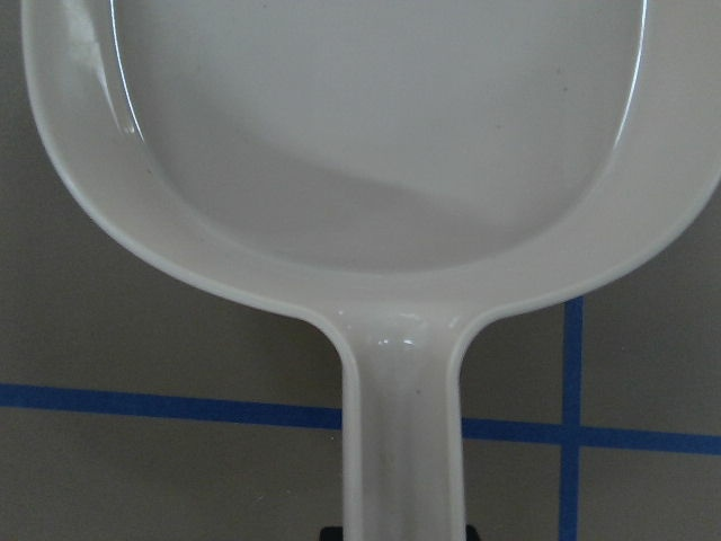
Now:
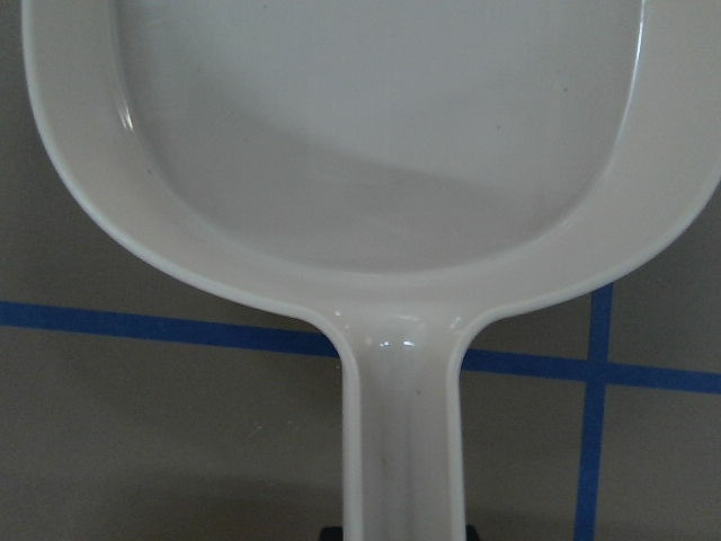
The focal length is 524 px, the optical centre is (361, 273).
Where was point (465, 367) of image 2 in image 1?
hidden
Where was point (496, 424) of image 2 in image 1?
[478, 488]
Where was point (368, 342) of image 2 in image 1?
moved
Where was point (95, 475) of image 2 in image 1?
out of view
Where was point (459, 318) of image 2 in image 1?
moved
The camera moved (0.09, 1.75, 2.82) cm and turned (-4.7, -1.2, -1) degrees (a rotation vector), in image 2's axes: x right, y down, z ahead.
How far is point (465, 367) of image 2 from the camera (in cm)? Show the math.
In image 1: hidden, so can't triangulate
Depth: about 23.2 cm
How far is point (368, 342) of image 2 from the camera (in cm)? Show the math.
In image 1: it moved, so can't triangulate
Depth: about 14.5 cm
